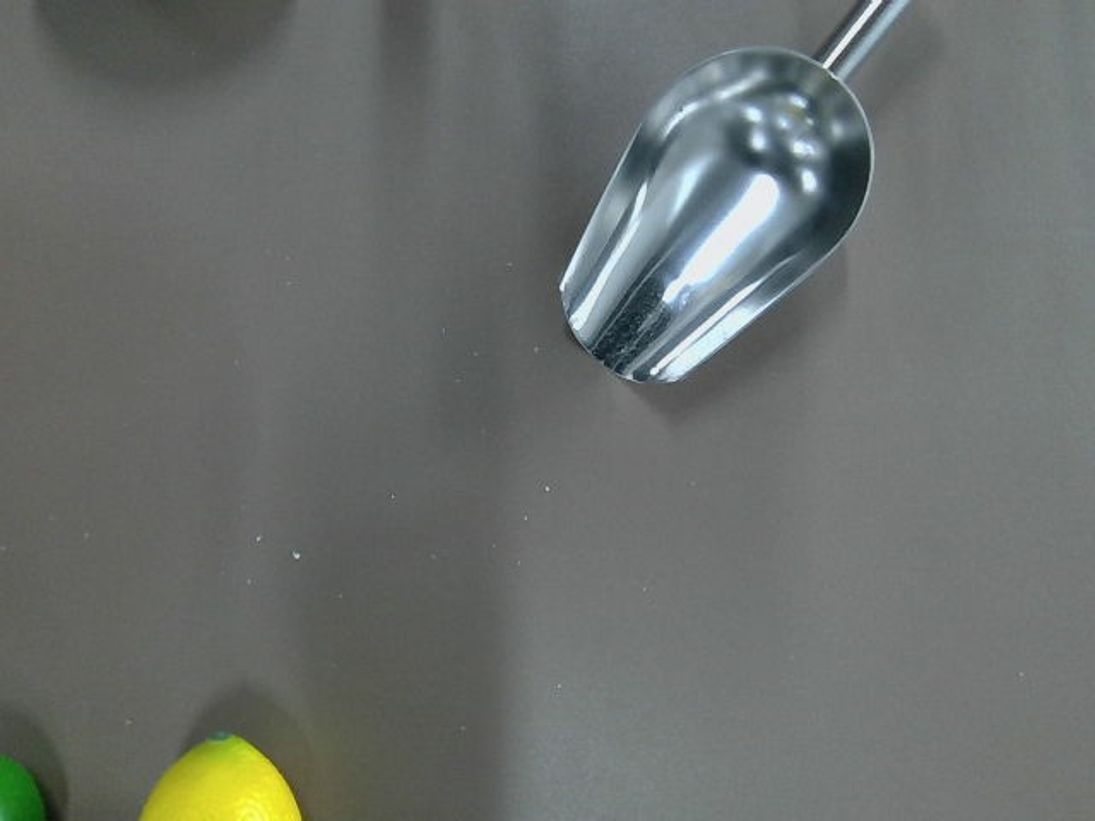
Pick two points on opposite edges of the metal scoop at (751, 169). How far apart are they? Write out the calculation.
Actual span ≈ 17.0 cm
Edges: (578, 342), (870, 51)
Apparent span = √((870 − 578)² + (342 − 51)²) = 412 px
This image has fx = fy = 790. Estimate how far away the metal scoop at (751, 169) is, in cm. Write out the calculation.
Depth = focal length × actual span / apparent span = 790 × 17.0 / 412 = 32.6 cm
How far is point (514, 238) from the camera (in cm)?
36.8
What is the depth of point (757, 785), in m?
0.341
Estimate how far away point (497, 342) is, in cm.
36.4
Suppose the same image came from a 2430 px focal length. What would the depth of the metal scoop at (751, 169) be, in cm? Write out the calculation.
Depth = focal length × actual span / apparent span = 2430 × 17.0 / 412 = 100.3 cm
